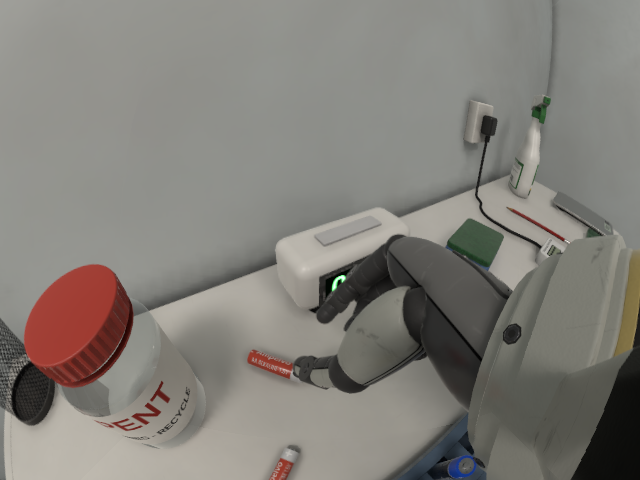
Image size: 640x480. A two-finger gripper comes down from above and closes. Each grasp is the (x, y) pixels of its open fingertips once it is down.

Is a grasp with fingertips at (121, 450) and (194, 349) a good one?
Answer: Yes

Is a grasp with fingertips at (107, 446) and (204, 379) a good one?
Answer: No

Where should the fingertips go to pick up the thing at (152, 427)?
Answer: [[128, 451], [192, 348]]

